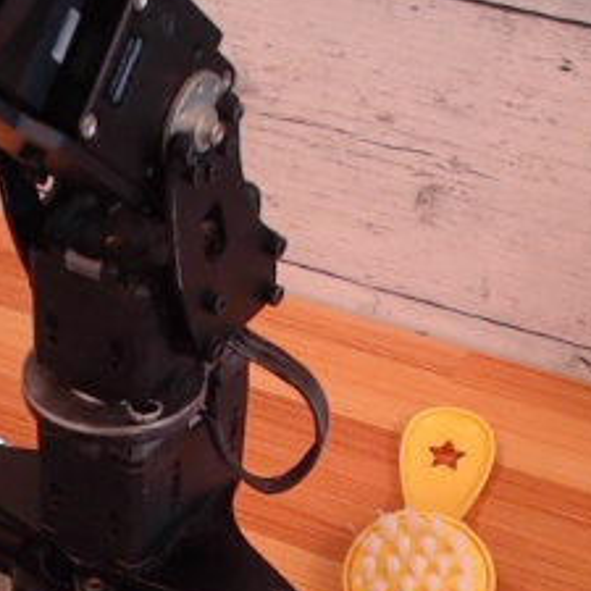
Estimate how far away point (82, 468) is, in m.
0.35
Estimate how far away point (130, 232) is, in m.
0.32
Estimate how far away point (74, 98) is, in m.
0.26
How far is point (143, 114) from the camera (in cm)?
27.3
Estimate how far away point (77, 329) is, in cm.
32.5
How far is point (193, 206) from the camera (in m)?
0.29
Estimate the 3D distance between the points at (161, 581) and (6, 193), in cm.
9.5
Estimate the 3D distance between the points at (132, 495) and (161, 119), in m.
0.09
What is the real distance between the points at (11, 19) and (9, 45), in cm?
2.3
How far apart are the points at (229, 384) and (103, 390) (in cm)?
4.1
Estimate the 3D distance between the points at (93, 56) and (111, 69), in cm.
0.4
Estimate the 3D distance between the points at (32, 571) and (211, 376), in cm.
6.7
